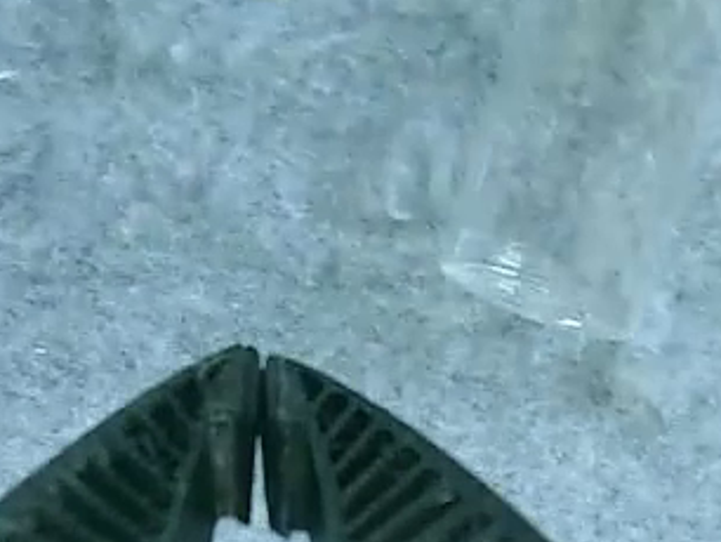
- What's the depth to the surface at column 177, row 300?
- 23.0 centimeters
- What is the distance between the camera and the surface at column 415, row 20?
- 22.2 centimeters
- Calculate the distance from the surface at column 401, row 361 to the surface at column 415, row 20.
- 7.6 centimeters
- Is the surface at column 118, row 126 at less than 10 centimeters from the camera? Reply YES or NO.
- NO
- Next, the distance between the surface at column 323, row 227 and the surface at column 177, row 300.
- 3.5 centimeters
